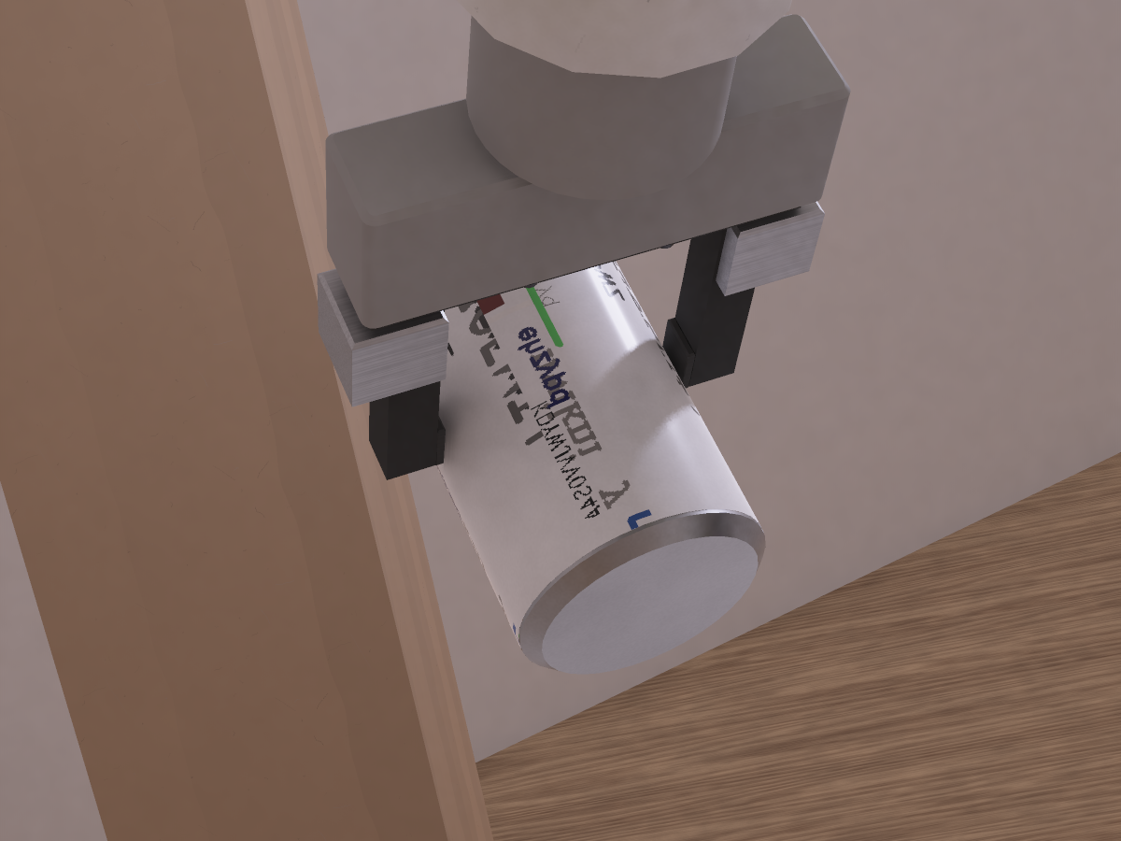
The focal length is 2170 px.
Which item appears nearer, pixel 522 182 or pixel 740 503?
pixel 522 182

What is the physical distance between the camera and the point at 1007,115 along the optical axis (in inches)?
131.74

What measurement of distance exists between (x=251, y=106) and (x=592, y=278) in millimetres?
707

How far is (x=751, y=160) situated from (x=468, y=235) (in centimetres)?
6.8

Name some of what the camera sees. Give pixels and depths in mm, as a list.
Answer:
- can (588, 476): 514 mm

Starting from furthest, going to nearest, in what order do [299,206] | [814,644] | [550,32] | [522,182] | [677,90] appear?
[814,644] > [299,206] > [522,182] > [677,90] > [550,32]

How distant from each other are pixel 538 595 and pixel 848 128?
274.2cm

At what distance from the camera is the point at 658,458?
51.7cm

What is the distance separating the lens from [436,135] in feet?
1.507

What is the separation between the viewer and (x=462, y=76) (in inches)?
110.94

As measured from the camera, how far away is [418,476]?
113.43 inches

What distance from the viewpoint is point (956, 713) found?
287.0 centimetres

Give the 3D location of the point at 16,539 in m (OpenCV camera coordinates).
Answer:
(-0.650, 0.142, 2.594)

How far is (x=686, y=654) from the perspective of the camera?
10.429ft

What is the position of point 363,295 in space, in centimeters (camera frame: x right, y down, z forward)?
(-4.2, -2.7, 46.6)

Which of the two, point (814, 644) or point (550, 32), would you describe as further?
point (814, 644)

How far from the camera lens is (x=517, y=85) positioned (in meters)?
0.430

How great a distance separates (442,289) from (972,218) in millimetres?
2957
